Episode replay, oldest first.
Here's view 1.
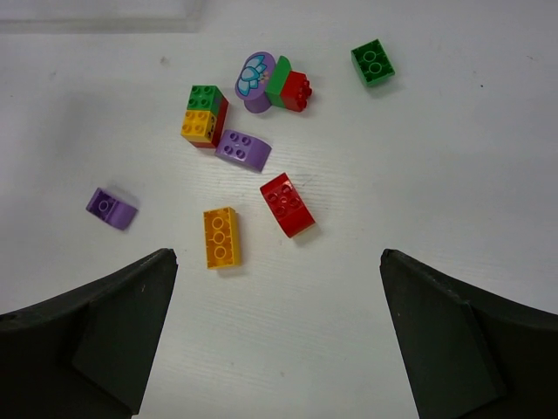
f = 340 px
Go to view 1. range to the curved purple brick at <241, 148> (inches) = 15.2
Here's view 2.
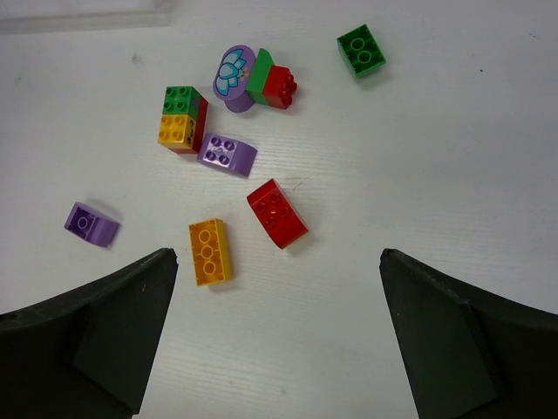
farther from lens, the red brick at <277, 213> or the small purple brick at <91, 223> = small purple brick
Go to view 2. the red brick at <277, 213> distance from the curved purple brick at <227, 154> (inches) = 3.5
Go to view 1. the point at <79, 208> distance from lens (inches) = 17.7
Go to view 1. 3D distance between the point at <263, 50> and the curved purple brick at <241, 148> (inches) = 5.6
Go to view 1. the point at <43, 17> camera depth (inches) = 20.7
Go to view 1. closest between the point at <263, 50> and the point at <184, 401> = point at <184, 401>
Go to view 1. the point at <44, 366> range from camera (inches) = 2.7
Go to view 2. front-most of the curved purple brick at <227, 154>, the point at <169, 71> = curved purple brick at <227, 154>
